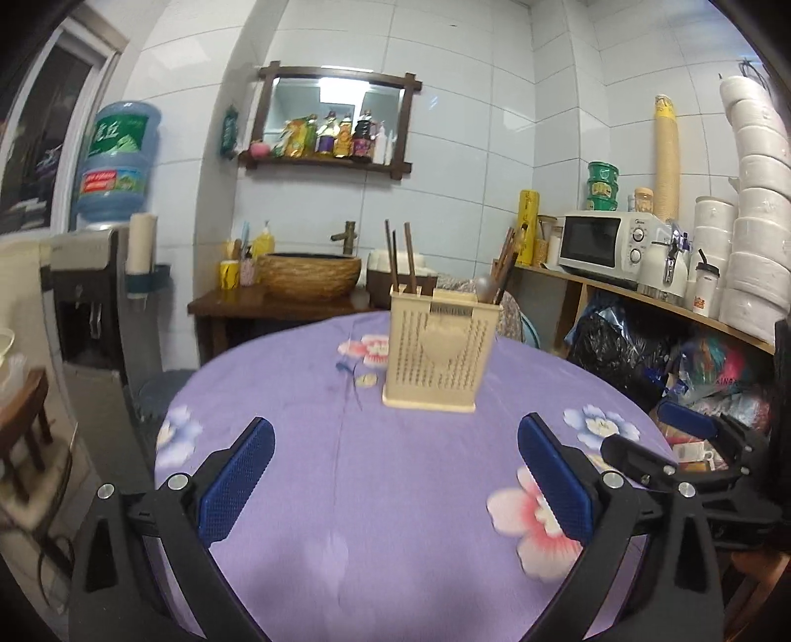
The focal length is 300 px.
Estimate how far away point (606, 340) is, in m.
0.753
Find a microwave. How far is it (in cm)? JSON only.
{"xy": [599, 244], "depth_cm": 90.6}
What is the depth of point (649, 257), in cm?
63.2
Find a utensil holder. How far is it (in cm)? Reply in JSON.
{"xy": [443, 333], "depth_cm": 37.3}
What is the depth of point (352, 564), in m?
0.174
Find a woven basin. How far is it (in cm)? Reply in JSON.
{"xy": [289, 275], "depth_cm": 89.5}
